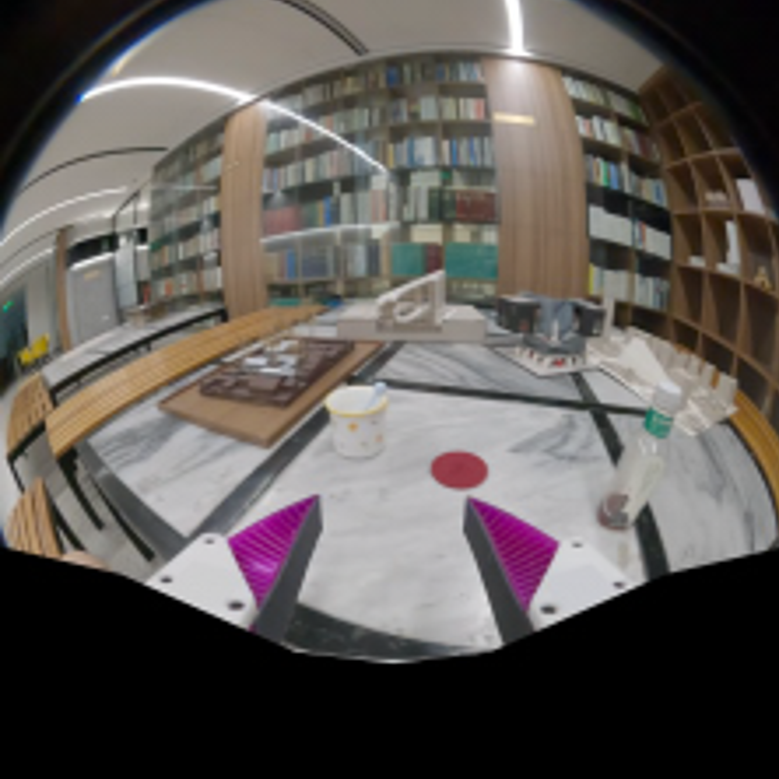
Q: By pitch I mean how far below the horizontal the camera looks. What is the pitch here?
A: 25 degrees
